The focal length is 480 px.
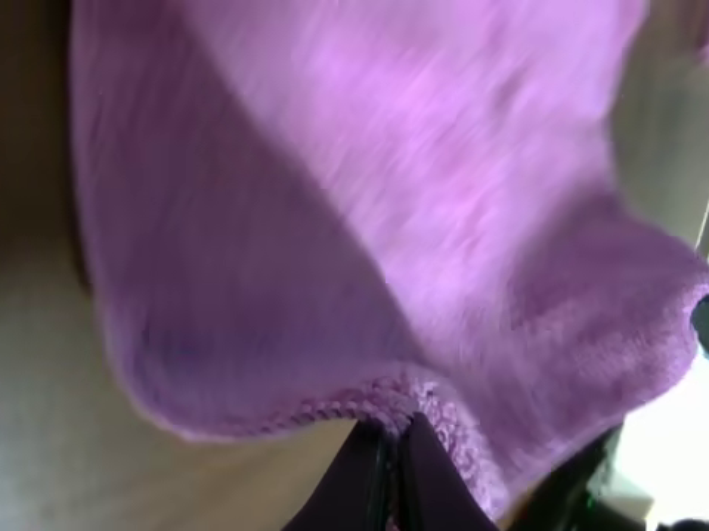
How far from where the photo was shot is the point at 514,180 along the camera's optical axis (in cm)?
23.2

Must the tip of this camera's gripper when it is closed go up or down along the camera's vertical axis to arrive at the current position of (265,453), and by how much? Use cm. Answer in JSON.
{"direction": "down", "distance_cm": 2.9}

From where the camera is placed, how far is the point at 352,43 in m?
0.140

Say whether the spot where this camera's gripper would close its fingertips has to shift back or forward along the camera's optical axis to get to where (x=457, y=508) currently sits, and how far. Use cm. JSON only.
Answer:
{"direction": "back", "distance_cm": 3.7}

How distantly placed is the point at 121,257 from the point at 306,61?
0.069 metres

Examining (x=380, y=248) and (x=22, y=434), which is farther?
(x=380, y=248)

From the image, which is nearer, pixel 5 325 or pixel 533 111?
pixel 5 325

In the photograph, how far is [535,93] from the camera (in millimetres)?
226

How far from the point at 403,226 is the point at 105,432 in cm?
11.4

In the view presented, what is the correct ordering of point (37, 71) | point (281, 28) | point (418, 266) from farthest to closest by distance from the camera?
point (418, 266), point (281, 28), point (37, 71)

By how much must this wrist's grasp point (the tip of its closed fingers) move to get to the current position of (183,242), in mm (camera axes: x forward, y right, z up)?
(25, -47, 39)

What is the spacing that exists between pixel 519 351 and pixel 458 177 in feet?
0.319

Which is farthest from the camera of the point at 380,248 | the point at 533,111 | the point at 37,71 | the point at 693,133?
the point at 693,133

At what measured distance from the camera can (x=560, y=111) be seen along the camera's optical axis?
251 mm

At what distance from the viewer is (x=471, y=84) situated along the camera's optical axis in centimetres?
18.8

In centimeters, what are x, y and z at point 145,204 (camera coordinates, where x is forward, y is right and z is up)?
(11.1, -4.7, 1.4)

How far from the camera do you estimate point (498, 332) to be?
23.3 cm

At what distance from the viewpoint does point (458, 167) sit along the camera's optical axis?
0.195 m

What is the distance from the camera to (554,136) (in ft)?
0.828

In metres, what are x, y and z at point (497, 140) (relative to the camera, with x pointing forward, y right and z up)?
(0.211, 0.064, 0.056)

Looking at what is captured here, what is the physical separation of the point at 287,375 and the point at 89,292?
5.7 cm

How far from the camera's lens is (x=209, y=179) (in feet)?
0.394

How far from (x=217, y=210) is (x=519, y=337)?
0.562 ft

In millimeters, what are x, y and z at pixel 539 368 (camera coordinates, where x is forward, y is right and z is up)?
(238, 95, -52)

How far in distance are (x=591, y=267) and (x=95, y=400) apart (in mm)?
235

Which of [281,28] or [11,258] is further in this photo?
[281,28]

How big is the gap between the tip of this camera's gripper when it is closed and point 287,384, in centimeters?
5.1
